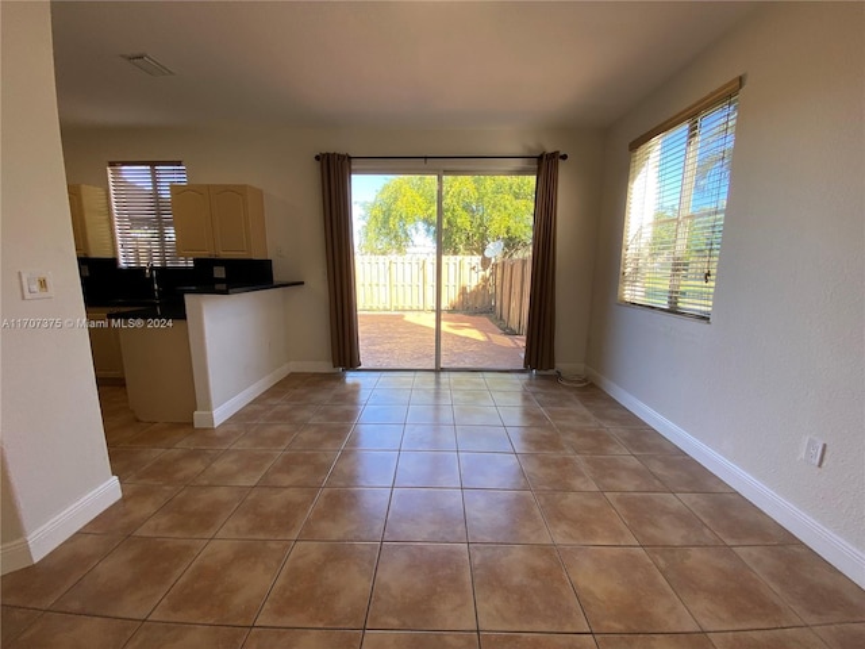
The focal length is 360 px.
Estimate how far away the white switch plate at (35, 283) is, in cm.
140.0
